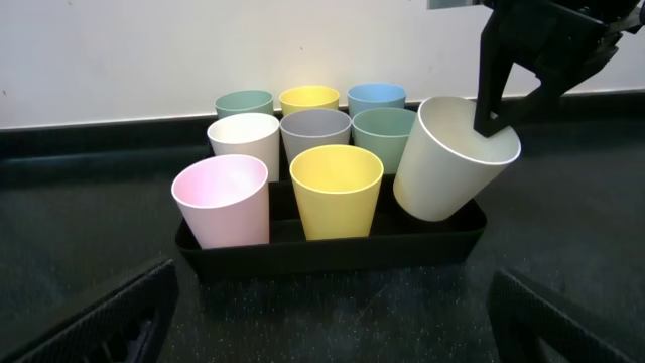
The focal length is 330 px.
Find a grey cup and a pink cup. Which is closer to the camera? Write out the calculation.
Grey cup: pixel (314, 127), depth ≈ 37.6 cm
Pink cup: pixel (220, 187), depth ≈ 29.2 cm
Compare the depths: 29.2 < 37.6
Answer: pink cup
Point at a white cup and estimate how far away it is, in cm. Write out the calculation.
Location: (454, 160)
Opposite edges: (415, 120), (478, 191)
Span in the image = √((478 - 415)² + (191 - 120)²) = 95 px
Physical span ≈ 7.1 cm
Depth = focal length · physical span / span in the image = 330 · 7.1 / 95 = 24.7 cm
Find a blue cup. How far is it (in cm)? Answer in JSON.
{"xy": [381, 92], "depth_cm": 43.8}
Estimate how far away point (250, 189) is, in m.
0.295
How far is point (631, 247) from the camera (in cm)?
29.3
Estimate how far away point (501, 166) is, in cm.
22.4
